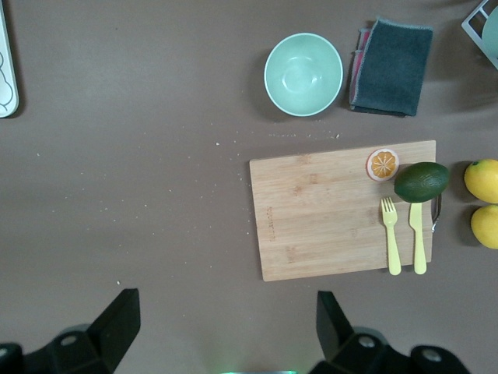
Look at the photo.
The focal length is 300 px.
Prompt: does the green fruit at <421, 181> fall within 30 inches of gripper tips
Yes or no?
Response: Yes.

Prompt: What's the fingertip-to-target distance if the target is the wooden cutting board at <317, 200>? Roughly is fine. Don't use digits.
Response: Sixteen inches.

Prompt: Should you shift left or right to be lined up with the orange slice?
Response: Right.

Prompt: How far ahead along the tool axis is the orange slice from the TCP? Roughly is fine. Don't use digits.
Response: Fourteen inches.

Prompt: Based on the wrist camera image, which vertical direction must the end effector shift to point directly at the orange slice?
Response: Up.

